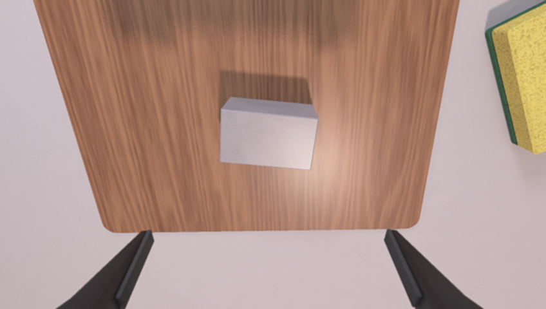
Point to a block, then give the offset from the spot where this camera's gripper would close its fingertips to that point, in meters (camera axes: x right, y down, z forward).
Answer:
[268,133], offset (-0.002, -0.044, 0.073)

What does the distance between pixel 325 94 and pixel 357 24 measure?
50 millimetres

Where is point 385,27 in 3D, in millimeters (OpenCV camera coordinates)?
(75, -85, 196)

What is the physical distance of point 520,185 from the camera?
0.240 m

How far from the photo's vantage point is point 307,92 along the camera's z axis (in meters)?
0.214

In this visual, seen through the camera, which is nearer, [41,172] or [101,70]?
[101,70]

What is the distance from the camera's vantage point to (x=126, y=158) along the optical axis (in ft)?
0.782

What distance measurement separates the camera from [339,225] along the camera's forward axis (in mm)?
258

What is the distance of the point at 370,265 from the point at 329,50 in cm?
19.7

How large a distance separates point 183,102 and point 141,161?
0.064 metres

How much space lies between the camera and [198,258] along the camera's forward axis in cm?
27.7

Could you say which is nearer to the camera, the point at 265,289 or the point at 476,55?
the point at 476,55

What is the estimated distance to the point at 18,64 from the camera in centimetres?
21.3

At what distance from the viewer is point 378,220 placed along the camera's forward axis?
25.5 cm

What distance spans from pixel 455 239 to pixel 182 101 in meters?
0.262

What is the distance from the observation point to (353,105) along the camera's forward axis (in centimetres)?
21.7

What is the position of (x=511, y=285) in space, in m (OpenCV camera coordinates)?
(0.229, 0.126, 0.281)

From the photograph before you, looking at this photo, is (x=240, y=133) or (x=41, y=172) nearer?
(x=240, y=133)
